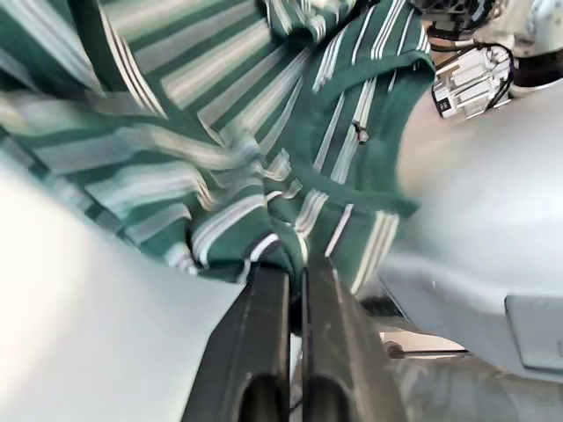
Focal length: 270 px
> distance camera pixel x=137, y=236
A. 10.8 centimeters B. 39.3 centimeters C. 5.6 centimeters D. 20.6 centimeters
A. 10.8 centimeters
> depth of pixel x=169, y=150
A. 12.3 centimeters B. 2.0 centimeters C. 3.6 centimeters D. 6.7 centimeters
A. 12.3 centimeters
> Pixel x=259, y=199 is how far from the camera?
A. 5.5 centimeters B. 10.5 centimeters
B. 10.5 centimeters
> What's the z-distance of pixel x=119, y=110 from the camera?
A. 11.7 centimeters B. 17.8 centimeters C. 27.0 centimeters D. 41.0 centimeters
A. 11.7 centimeters
> Could you figure out which of pixel x=150, y=41 and pixel x=36, y=97 is farther away?
A. pixel x=36, y=97 B. pixel x=150, y=41
B. pixel x=150, y=41
> How much is the distance from pixel x=259, y=199 to pixel x=119, y=110?
A. 7.6 centimeters B. 3.9 centimeters
A. 7.6 centimeters
> Report the depth value at pixel x=260, y=152.
A. 26.3 centimeters B. 16.7 centimeters
B. 16.7 centimeters
